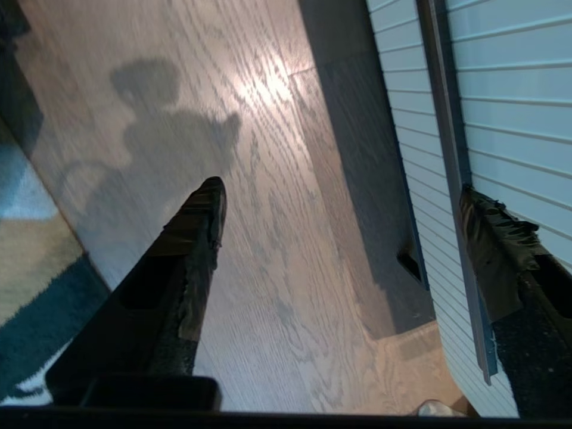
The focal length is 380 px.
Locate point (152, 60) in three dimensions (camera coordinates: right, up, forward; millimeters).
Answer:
(-169, 195, 497)

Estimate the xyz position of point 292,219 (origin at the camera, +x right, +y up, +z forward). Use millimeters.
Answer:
(11, -8, 589)

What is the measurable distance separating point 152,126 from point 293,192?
0.213 m

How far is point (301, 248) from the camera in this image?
0.607m

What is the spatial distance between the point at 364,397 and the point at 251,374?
232 millimetres

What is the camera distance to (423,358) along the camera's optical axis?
2.346 ft

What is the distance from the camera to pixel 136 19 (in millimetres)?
481

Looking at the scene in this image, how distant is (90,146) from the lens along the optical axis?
1.698 ft

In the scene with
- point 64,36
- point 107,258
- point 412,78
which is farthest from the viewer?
point 107,258

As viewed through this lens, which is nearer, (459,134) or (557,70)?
(557,70)

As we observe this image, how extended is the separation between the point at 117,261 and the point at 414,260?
45.6 centimetres

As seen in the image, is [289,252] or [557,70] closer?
[557,70]

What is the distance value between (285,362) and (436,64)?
54.8 cm

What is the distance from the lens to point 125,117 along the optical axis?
513 mm

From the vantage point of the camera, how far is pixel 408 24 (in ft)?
1.084

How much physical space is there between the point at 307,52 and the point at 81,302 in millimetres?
481

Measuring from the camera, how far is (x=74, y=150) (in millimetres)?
516

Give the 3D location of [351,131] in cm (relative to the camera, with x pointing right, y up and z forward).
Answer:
(9.7, 12.2, 56.1)

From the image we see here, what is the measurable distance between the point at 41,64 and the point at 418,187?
0.478 m

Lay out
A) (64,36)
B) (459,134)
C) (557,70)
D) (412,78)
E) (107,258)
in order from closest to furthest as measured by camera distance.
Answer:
(557,70) → (459,134) → (412,78) → (64,36) → (107,258)

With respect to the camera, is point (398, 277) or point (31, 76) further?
point (398, 277)

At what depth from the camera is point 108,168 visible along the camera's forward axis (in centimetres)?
52.8

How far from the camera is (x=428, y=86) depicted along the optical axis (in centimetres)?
33.6
